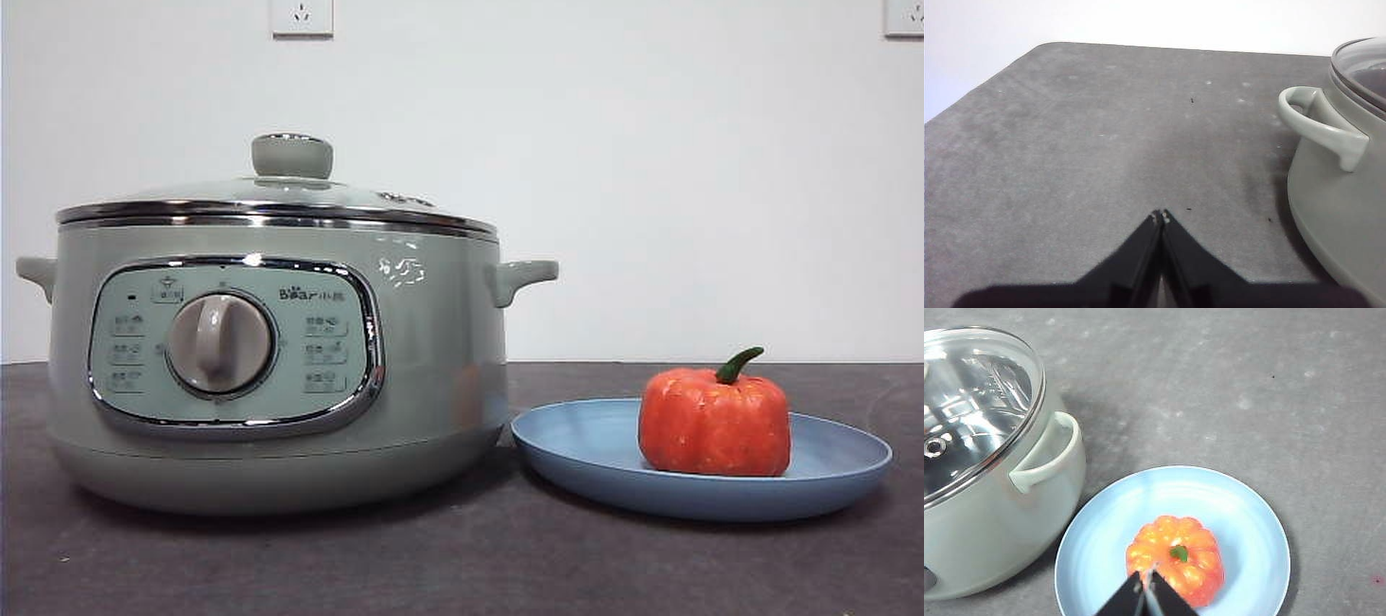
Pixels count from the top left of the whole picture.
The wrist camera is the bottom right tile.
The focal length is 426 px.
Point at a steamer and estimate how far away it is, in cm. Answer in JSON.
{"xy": [977, 521], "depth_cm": 31.8}
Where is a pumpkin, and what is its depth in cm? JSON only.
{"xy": [1176, 556], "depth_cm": 32.2}
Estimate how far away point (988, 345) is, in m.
0.42
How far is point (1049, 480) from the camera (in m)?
0.35
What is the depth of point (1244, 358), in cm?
53.8
